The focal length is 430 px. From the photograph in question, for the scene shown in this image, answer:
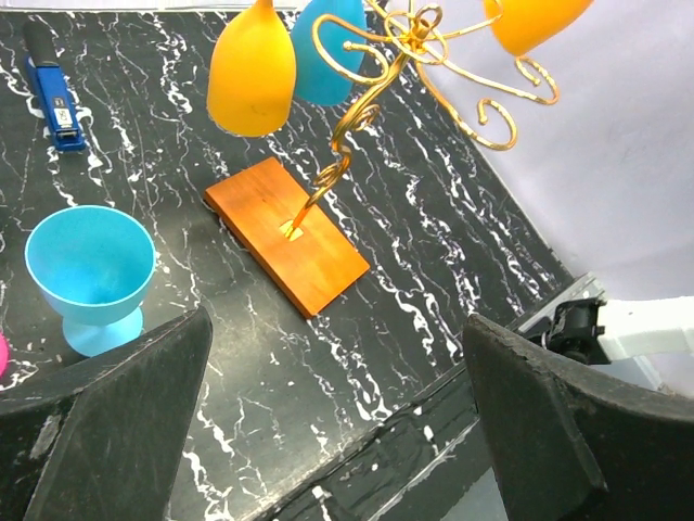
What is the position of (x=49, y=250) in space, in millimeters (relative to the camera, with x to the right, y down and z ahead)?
(-223, -10, 324)

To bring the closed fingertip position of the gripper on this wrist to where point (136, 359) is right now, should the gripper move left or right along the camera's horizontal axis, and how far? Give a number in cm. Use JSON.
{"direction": "left", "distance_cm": 4.5}

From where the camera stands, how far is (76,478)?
0.246 feet

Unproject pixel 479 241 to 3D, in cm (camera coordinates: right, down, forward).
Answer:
(24.6, -3.8, 74.3)

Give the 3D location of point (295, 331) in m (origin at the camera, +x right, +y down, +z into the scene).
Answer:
(-0.054, 0.084, 0.527)

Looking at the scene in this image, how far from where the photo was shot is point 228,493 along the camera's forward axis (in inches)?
16.62

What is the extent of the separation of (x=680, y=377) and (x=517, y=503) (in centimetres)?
89.9

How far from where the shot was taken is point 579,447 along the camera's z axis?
0.07 m

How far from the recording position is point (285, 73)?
37.6 centimetres

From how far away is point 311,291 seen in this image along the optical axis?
53.7 centimetres

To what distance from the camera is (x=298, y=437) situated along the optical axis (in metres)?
0.47

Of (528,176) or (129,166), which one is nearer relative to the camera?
(129,166)

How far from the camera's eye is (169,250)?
0.51 meters

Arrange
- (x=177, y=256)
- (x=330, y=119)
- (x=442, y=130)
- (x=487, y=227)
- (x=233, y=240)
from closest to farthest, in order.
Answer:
(x=177, y=256) < (x=233, y=240) < (x=330, y=119) < (x=487, y=227) < (x=442, y=130)

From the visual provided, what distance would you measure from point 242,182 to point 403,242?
263mm

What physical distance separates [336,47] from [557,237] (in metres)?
0.63

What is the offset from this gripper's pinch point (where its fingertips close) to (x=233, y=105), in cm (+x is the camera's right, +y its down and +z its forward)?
(-9.6, -16.4, 24.2)

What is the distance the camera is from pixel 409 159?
2.497 feet

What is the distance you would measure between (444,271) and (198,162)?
1.314 feet

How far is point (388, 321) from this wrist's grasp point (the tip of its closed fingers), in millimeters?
452

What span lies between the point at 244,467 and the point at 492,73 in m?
0.82

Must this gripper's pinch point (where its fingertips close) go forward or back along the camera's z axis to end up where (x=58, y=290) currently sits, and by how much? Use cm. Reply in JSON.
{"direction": "forward", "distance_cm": 20.4}

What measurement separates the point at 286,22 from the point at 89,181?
495 millimetres

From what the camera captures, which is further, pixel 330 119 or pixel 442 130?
pixel 442 130

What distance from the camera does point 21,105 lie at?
0.51 m

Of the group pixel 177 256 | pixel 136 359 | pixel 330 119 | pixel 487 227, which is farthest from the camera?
pixel 487 227
